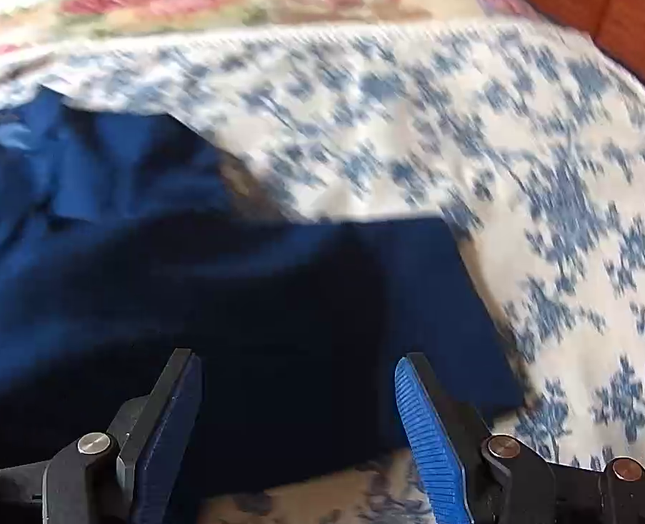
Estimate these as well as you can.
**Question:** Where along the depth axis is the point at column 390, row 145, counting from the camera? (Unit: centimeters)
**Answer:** The distance between the lens and the point at column 390, row 145 is 33.6 cm.

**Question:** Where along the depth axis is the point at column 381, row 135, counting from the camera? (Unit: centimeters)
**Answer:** The distance between the lens and the point at column 381, row 135 is 34.4 cm.

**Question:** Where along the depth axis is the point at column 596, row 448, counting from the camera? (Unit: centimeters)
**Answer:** The distance between the lens and the point at column 596, row 448 is 18.7 cm.

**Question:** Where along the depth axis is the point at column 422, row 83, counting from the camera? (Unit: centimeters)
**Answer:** The distance between the lens and the point at column 422, row 83 is 40.8 cm.

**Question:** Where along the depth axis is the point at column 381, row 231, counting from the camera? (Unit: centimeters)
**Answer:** The distance between the lens and the point at column 381, row 231 is 25.8 cm.

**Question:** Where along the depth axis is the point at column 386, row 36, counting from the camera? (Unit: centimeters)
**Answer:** The distance between the lens and the point at column 386, row 36 is 47.4 cm.

